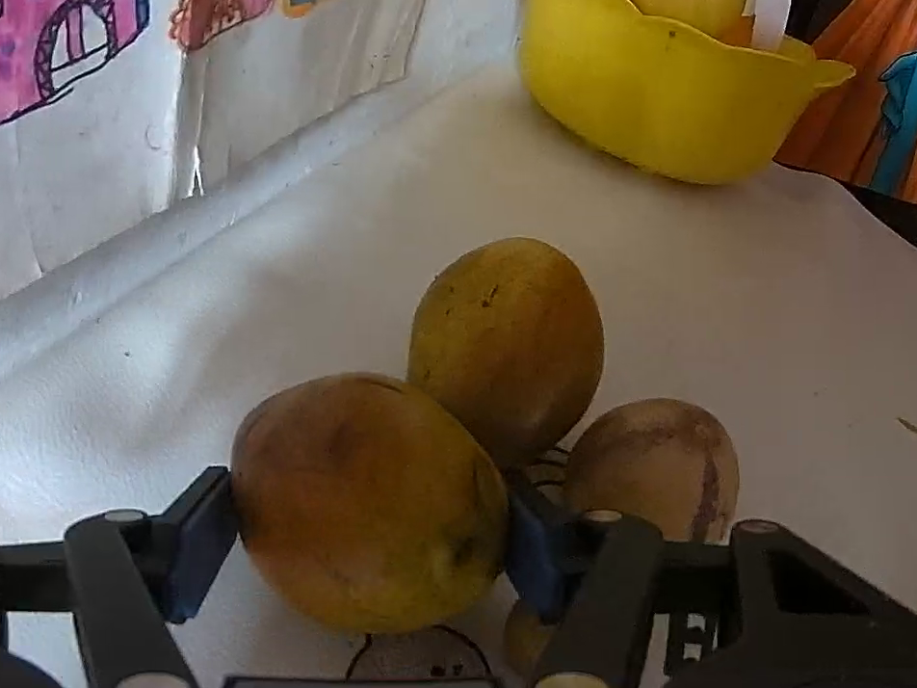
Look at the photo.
1. Would a gripper entering from the right border of the photo reach the yellow bowl seen at (690, 106) sooner than one entering from the left border?
Yes
2. Moving the yellow bowl seen at (690, 106) which way, left or right, would make it less off-centre in the picture?
Left
